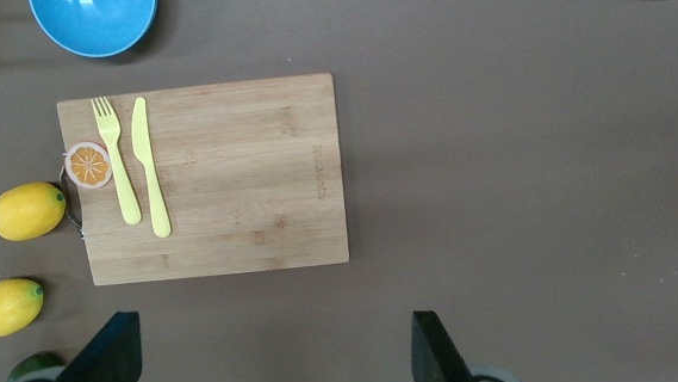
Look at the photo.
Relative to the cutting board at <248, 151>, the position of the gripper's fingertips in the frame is lower.
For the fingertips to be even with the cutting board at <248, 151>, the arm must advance 396 mm.
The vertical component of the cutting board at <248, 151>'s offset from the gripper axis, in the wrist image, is 23 mm up.
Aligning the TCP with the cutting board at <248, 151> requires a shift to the left.
